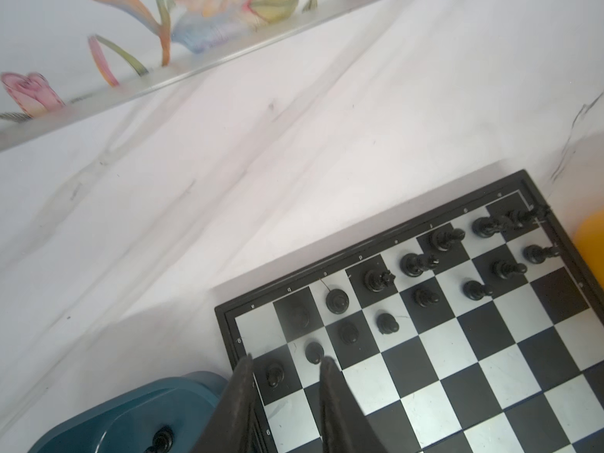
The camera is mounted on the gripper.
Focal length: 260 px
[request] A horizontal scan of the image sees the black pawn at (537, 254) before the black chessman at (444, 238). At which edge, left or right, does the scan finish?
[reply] left
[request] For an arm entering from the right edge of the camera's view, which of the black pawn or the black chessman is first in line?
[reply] the black pawn
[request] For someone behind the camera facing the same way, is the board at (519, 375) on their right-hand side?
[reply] yes
